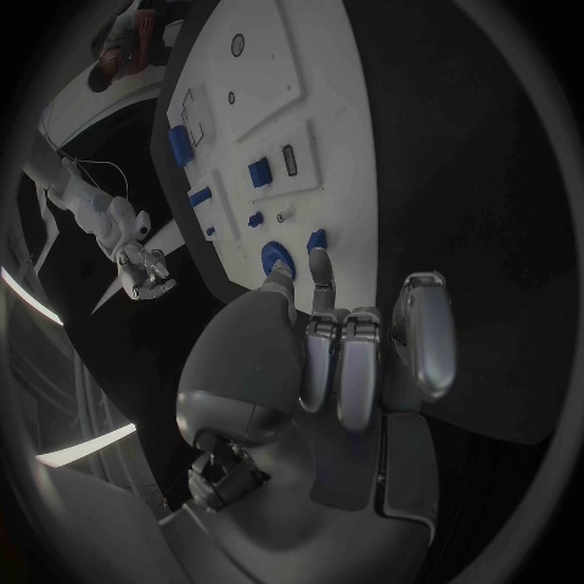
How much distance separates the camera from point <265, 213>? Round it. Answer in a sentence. Relative to the camera, point <265, 213> sits at a depth of 21 centimeters.
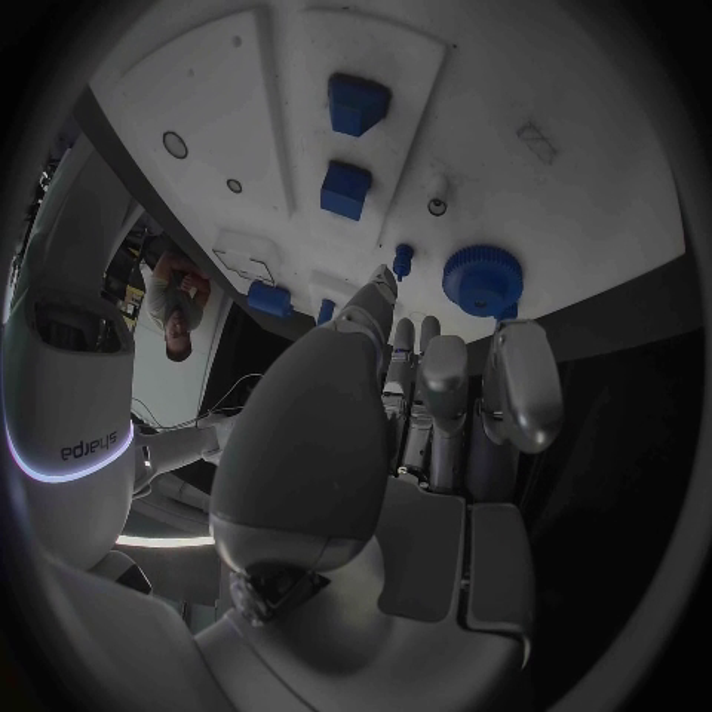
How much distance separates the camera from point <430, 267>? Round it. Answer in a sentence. Relative to the camera, point <430, 267> sits at a depth of 15 centimeters.
